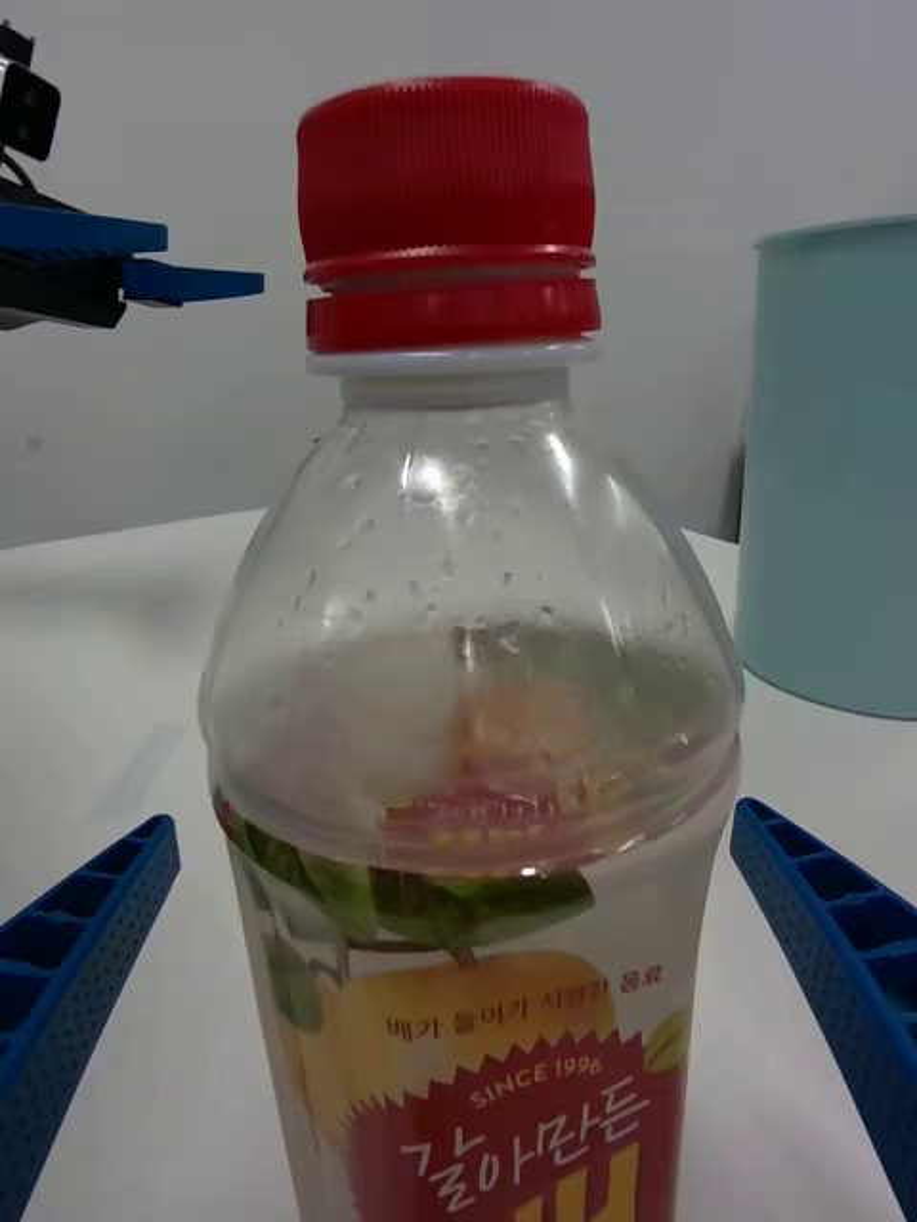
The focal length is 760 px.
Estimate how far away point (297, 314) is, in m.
1.263
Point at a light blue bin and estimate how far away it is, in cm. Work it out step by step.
Position in the image: (830, 516)
Opposite edges: (826, 228), (826, 703)
Apparent size = 703 - 228 = 475 px
Physical size ≈ 21.8 cm
Distance = focal length · physical size / apparent size = 760 · 21.8 / 475 = 34.9 cm
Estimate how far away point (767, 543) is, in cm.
38.3
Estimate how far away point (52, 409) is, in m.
1.144
